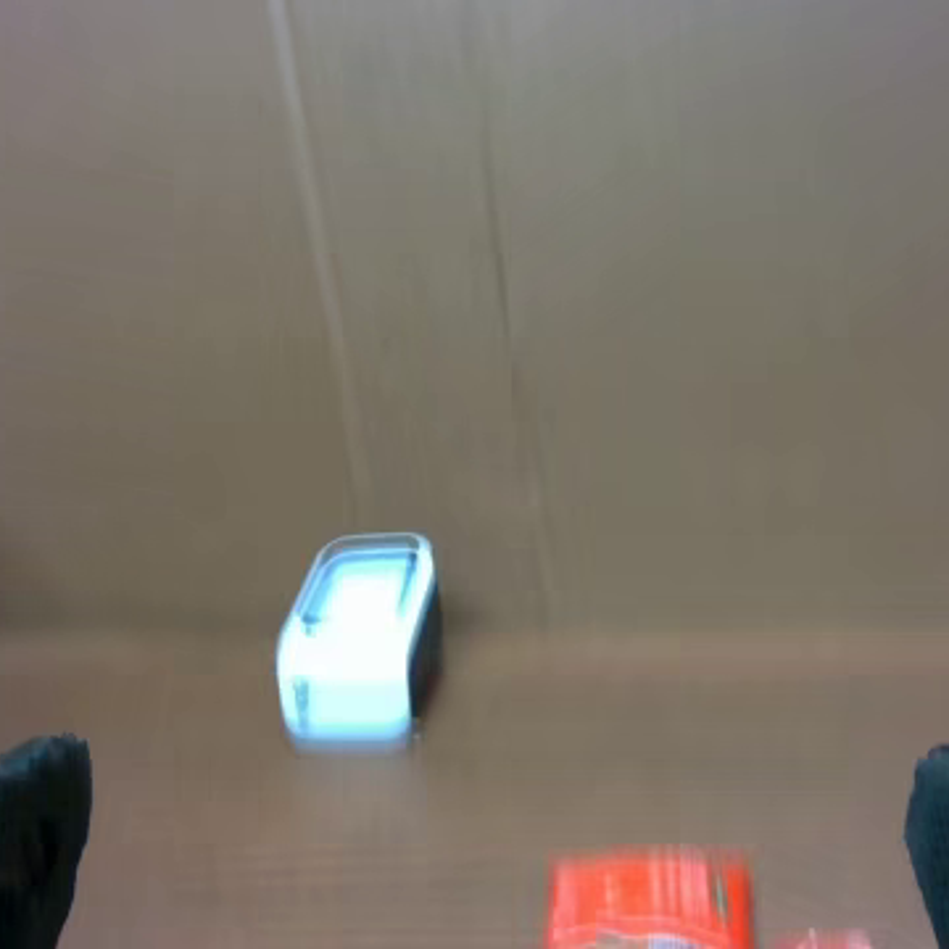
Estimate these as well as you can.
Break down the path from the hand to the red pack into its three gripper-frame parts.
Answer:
Approximately 5.4 cm right, 21.8 cm down and 16.2 cm forward.
